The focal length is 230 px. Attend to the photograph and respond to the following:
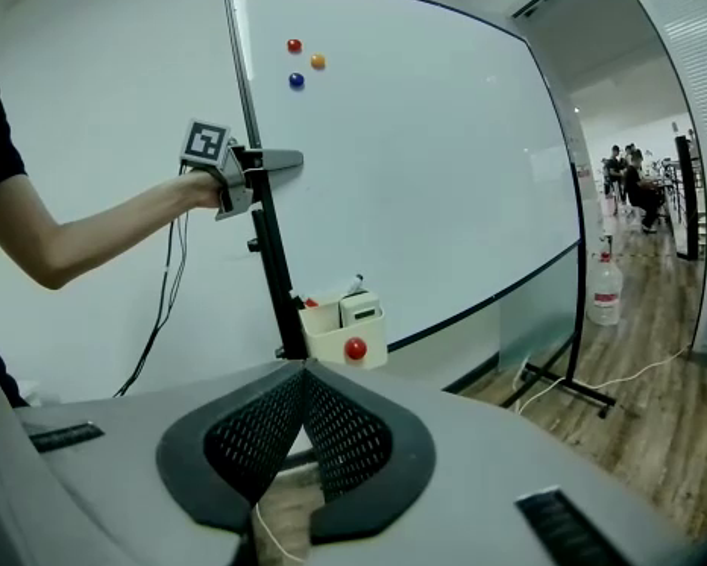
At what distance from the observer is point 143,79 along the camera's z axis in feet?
1.417

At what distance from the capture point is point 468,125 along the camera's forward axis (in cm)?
50.7

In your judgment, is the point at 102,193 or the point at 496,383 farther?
the point at 496,383

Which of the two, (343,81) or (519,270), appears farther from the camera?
(519,270)

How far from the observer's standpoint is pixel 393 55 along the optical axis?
401mm

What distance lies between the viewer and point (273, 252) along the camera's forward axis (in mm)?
389

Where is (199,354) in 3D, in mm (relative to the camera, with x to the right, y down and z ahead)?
(-563, 292, 742)

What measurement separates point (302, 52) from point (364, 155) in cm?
27.2

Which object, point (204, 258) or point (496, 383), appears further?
point (496, 383)

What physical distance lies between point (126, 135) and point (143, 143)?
0.280 feet

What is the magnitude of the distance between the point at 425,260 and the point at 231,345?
28.86 inches

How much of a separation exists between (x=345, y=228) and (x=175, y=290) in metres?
0.665

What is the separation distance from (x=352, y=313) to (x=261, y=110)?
1.364 ft

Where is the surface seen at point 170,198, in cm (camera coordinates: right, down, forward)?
(-25.8, -11.5, 24.5)

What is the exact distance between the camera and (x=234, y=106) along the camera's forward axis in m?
0.628

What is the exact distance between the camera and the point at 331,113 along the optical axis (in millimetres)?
379

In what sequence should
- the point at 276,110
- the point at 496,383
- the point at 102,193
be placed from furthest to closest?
the point at 496,383, the point at 102,193, the point at 276,110

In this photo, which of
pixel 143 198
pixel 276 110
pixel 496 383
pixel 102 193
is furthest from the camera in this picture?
pixel 496 383

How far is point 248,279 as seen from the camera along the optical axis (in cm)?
76.5

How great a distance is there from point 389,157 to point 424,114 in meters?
0.161

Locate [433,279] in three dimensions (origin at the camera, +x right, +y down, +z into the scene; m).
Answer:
(0.185, -0.004, 0.536)

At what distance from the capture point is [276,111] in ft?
1.122

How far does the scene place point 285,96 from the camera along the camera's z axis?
0.341 meters
